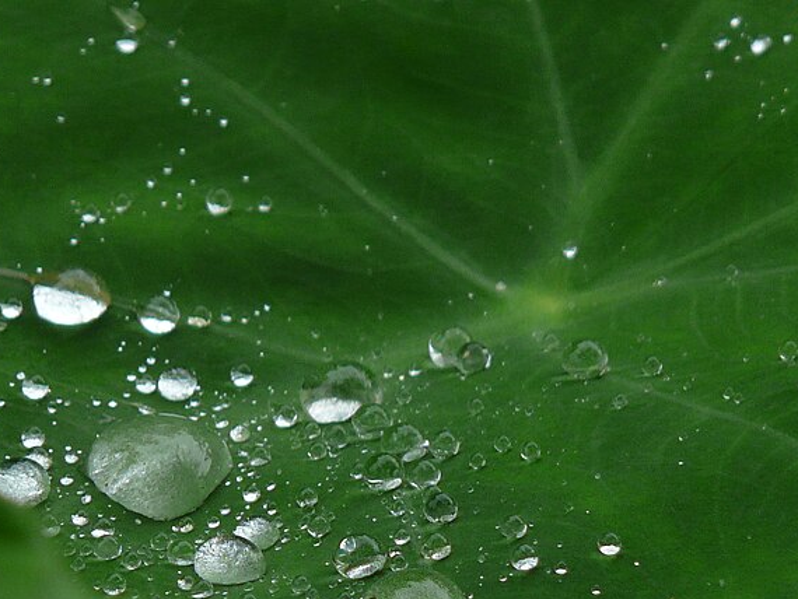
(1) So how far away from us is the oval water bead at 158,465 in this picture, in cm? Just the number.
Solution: 15.9
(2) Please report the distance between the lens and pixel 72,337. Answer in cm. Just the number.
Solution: 16.8
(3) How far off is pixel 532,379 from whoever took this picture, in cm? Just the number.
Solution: 17.1
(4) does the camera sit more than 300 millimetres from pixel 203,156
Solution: no
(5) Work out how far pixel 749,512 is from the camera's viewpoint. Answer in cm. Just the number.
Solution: 15.5
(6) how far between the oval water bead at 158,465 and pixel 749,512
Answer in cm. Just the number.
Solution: 5.4
